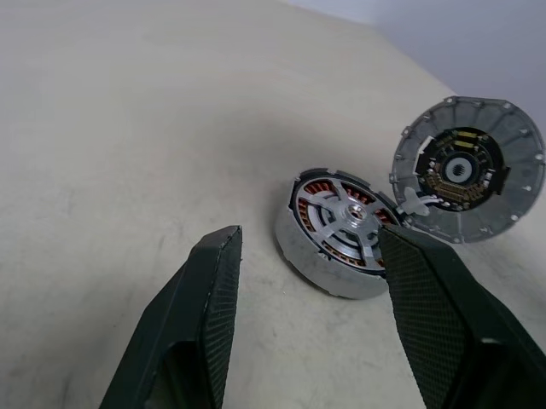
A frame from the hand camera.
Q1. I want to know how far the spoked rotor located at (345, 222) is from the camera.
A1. 21.5 cm

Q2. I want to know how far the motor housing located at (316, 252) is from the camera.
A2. 19.3 cm

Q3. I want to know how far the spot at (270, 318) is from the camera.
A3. 18.7 cm

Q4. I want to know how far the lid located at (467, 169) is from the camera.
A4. 20.4 cm

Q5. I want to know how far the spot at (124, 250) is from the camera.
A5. 18.5 cm

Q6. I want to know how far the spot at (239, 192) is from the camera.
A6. 25.2 cm

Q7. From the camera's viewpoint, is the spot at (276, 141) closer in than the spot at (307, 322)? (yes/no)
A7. No

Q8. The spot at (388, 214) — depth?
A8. 23.4 cm

